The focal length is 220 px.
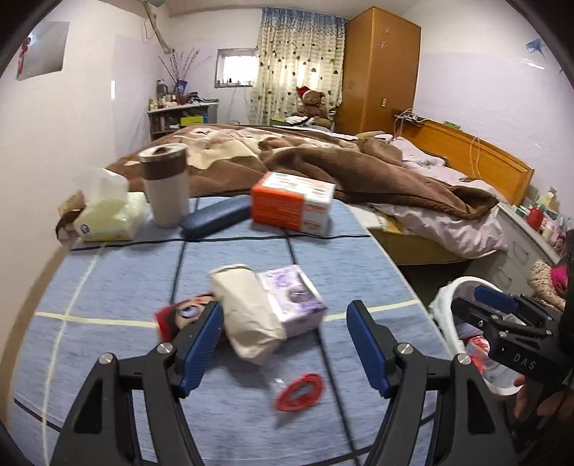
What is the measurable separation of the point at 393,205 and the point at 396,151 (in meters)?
0.502

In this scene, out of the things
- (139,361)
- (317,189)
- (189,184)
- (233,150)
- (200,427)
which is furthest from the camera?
(233,150)

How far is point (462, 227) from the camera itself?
0.643 metres

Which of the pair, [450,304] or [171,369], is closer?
[171,369]

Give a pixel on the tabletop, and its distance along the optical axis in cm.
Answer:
(107, 286), 23.0 cm

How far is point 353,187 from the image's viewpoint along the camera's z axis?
0.700 m

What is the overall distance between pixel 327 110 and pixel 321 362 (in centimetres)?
270.3

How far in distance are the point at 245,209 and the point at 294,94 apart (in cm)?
246.3

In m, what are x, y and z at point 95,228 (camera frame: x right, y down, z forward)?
(-0.329, -0.033, 0.280)

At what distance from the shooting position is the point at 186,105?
70.66 inches

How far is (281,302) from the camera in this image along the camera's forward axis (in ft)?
0.689

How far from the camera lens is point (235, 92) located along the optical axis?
6.839ft

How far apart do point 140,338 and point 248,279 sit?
14.1 centimetres

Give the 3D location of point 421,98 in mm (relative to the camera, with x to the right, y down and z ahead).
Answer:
(1304, -1410, 1430)

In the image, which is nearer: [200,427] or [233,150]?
[200,427]

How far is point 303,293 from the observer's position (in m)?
0.221

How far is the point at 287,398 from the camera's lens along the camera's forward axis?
0.142 metres

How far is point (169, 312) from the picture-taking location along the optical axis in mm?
171
